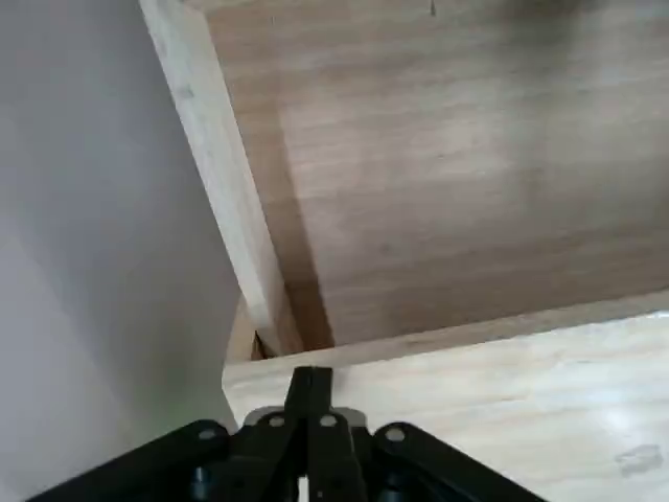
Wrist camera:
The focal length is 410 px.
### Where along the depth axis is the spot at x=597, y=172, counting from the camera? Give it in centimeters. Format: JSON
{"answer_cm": 24.6}

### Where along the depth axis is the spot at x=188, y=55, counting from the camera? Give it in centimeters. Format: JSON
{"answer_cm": 15.4}

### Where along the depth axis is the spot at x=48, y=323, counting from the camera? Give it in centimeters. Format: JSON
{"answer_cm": 38.7}

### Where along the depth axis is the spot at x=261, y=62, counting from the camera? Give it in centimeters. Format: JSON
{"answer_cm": 22.0}

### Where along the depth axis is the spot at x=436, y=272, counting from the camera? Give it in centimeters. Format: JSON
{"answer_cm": 26.6}

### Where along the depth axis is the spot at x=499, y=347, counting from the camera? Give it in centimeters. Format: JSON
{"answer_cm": 15.3}

